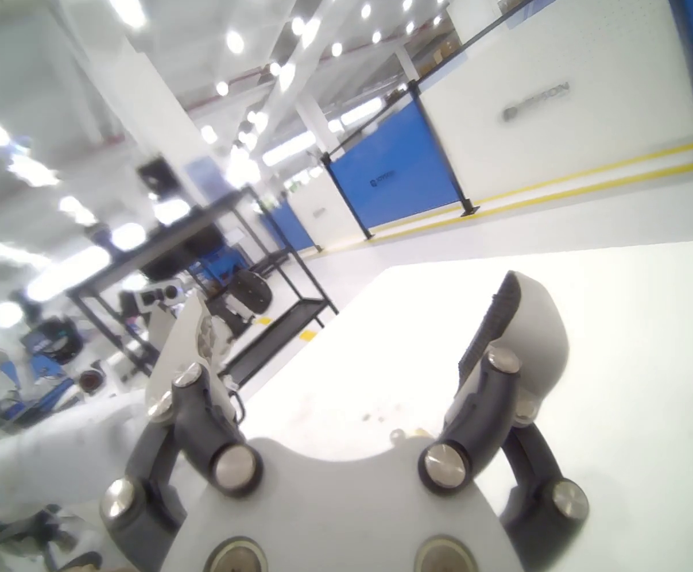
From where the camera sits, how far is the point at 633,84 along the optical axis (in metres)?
1.272

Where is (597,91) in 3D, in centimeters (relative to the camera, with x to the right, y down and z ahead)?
(141.3, -109.3, 140.3)

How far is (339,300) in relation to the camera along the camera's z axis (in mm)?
2591

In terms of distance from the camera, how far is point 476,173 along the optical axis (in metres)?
2.247

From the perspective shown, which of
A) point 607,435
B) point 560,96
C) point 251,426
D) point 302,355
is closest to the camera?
point 607,435

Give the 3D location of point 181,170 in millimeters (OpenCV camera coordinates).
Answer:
(-1630, -1131, 2654)

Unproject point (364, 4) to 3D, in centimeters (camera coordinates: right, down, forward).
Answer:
(28.5, -446.6, 407.1)

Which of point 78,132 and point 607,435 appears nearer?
point 607,435

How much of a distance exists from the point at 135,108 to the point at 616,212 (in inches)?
144.12

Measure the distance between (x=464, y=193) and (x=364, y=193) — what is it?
1264mm

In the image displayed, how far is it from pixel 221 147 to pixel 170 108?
2.551 metres

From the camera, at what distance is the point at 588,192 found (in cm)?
156.4

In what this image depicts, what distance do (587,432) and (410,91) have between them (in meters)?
2.583

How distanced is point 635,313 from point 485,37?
2222 millimetres

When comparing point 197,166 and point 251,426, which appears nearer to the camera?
point 251,426

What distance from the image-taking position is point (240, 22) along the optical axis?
138.42 inches

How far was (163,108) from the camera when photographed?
2520 mm

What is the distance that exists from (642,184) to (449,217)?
1430 millimetres

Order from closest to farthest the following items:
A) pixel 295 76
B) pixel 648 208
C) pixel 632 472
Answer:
pixel 632 472 < pixel 648 208 < pixel 295 76

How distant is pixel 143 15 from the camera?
266.9 cm

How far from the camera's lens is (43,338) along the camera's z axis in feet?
5.891

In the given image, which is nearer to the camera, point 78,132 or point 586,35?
point 586,35

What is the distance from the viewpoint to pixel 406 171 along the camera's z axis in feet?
8.941
